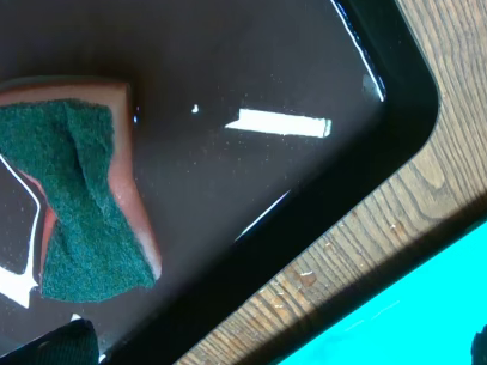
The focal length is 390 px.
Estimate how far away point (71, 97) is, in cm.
14.1
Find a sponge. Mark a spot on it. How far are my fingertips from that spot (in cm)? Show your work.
Where the fingertips would meet: pixel (282, 341), depth ≈ 9.5 cm
Sponge: pixel (69, 202), depth ≈ 15.3 cm
Ahead = object depth − fingertip depth = 15.3 − 9.5 = 5.8 cm
Right of the fingertips ≈ -8.5 cm
Down from the fingertips ≈ -3.4 cm
Total distance = √(ahead² + right² + down²) = √(5.8² + (-8.5)² + (-3.4)²) = 10.8 cm
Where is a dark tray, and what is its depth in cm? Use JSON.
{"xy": [297, 129], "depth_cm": 20.3}
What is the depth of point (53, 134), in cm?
14.1
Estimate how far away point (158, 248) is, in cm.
20.4
